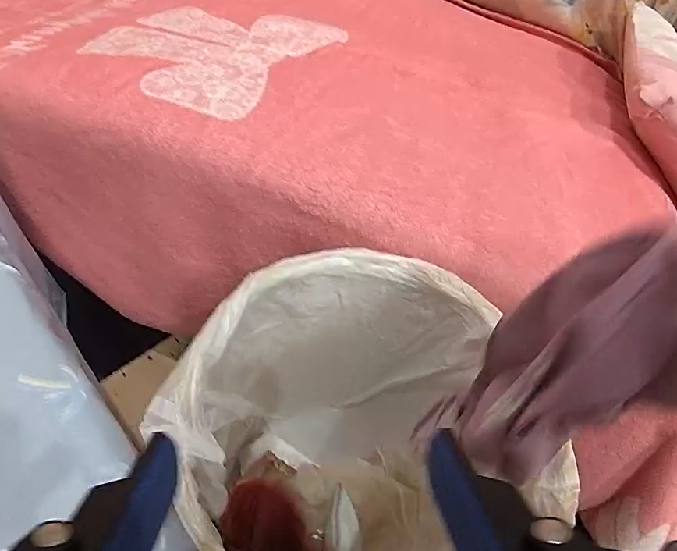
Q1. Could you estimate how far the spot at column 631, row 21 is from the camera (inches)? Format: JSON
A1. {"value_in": 23.5}

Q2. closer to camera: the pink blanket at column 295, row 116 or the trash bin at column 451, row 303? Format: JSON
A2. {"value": "trash bin"}

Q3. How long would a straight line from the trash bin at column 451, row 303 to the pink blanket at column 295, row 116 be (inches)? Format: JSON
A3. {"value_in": 7.8}

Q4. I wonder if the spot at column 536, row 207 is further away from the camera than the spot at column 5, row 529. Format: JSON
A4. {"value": true}

